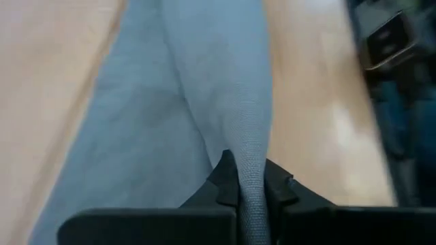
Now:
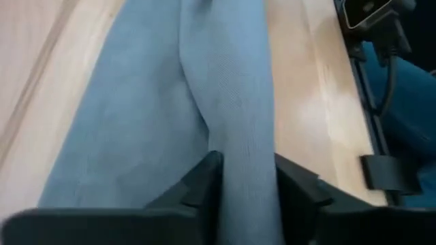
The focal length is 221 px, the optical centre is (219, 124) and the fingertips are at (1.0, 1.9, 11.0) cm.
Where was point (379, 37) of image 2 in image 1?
[400, 81]
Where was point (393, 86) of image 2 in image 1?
[416, 131]
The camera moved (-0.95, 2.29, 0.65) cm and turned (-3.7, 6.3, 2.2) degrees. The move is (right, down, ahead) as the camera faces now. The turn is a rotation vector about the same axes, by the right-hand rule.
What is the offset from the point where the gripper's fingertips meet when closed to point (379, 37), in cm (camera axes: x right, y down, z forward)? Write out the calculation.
Match in image 1: (400, 81)
Lens distortion: small
Corrected for the turn = (400, 81) rotated by (3.7, -6.3, -2.2) degrees = (363, 64)
Parallax in y = 64 - 37 = 27 px
Pixels from centre = 64 - 124 = -60 px
Depth = (focal length · move down - pixels from centre · move ahead) / parallax = (221 · 2.29 - (-60) · 0.65) / 27 = (506.09 - (-39)) / 27 = 545.09 / 27 = 20.2 cm
Right of the camera ≈ 14.7 cm
Down from the camera ≈ -8.1 cm
Offset = (right, down, depth) - fingertips = (14.7, -8.1, 20.2) - (1.0, 1.9, 11.0) = (13.7, -10.0, 9.2) cm
Would closing now pinch that exact spot? no
